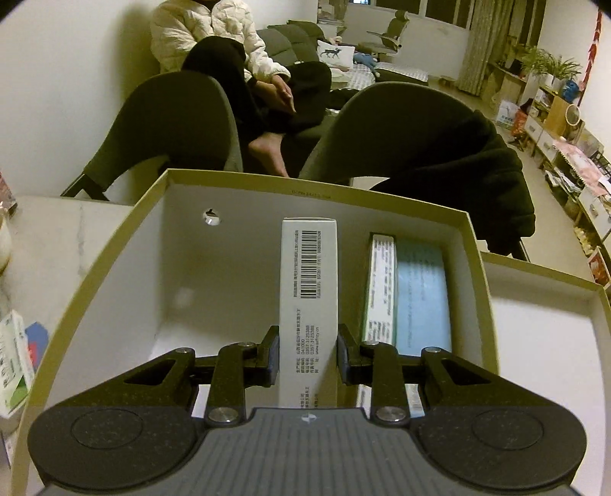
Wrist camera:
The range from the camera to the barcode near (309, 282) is 12.2 cm.
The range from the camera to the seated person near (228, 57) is 53.8 cm.
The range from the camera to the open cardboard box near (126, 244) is 15.9 cm.
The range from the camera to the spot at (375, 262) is 18.0 cm.
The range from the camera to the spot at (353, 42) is 295.2 cm.
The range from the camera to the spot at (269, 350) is 9.9 cm.
